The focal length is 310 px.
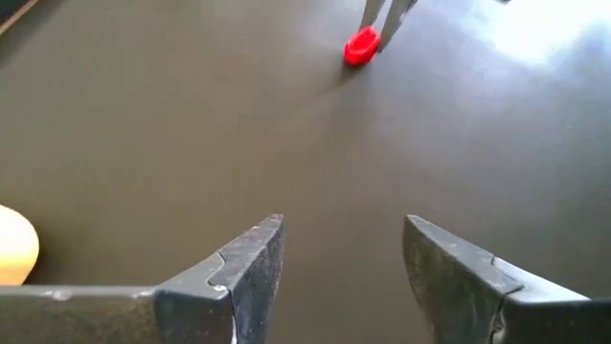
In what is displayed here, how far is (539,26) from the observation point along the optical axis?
1.183ft

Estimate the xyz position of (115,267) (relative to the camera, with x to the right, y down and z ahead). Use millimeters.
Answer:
(-141, 68, 225)

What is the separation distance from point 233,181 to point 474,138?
0.235m

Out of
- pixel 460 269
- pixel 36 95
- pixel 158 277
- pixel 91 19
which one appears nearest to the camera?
pixel 460 269

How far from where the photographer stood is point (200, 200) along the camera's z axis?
0.813ft

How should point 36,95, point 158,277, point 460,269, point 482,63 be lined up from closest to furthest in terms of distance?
point 460,269 → point 158,277 → point 36,95 → point 482,63

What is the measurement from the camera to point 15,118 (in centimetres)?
24.3

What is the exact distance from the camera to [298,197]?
26.1cm

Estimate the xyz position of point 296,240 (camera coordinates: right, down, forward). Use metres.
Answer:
(-0.010, 0.053, 0.251)

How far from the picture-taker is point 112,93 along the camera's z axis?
26.0 cm

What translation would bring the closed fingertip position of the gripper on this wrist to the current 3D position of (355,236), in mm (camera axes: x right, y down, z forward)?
(29, 32, 149)

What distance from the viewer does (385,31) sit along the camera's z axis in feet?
0.927

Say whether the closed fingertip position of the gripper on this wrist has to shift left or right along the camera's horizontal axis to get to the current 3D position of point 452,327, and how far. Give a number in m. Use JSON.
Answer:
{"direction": "right", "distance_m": 0.021}

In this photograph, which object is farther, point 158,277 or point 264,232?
point 158,277

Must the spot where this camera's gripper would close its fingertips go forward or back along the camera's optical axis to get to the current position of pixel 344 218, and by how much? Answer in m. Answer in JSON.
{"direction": "forward", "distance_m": 0.152}

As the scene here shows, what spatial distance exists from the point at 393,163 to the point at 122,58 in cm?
25.9

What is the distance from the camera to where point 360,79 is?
0.302 meters

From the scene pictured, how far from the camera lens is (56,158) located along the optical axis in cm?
23.9

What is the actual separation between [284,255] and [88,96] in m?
0.211

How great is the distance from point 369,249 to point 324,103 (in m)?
0.137

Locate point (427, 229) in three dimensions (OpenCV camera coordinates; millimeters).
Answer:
(35, 16, 90)

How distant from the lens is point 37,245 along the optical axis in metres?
0.215

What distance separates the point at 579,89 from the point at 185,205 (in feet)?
1.412

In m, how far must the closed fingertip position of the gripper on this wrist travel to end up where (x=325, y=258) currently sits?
0.149

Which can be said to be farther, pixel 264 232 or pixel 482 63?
pixel 482 63

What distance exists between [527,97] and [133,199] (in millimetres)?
396

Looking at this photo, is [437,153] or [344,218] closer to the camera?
[344,218]
